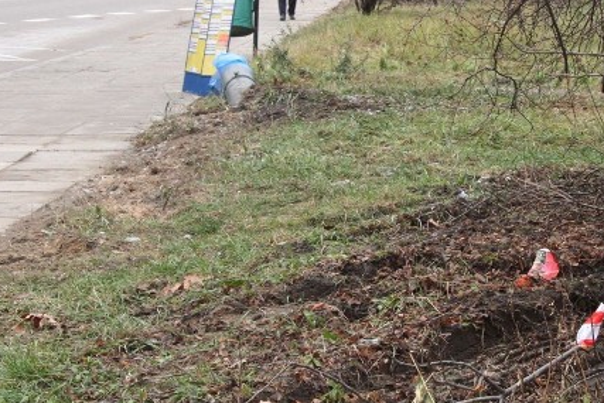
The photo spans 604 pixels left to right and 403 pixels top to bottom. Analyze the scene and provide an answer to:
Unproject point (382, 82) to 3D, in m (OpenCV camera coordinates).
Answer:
(0.87, -1.28, 13.72)

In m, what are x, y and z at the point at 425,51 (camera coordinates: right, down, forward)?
(1.56, -1.90, 16.09)

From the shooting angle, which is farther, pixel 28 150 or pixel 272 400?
pixel 28 150

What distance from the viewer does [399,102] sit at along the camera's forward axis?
12.2 m

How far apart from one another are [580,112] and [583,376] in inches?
262

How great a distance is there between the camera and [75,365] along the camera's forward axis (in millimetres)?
5144

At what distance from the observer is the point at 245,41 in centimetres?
2148

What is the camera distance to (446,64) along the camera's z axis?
15.3 metres

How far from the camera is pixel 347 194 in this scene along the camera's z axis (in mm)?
7932

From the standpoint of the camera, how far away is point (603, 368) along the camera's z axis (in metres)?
4.55

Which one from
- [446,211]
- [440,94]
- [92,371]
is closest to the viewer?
[92,371]

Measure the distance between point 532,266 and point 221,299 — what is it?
4.70 feet

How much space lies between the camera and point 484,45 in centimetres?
1043

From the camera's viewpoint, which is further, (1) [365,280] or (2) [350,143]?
(2) [350,143]

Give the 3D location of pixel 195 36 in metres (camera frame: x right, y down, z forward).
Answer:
(-1.19, -1.87, 14.57)

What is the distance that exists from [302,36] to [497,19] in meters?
12.0

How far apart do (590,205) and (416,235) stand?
3.01 ft

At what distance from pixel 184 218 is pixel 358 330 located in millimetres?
2729

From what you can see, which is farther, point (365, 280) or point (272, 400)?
point (365, 280)

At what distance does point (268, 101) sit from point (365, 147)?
301cm

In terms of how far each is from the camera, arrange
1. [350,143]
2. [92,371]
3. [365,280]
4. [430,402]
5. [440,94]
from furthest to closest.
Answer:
[440,94]
[350,143]
[365,280]
[92,371]
[430,402]

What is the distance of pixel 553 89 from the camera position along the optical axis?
11803mm

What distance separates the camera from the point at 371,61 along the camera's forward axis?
616 inches
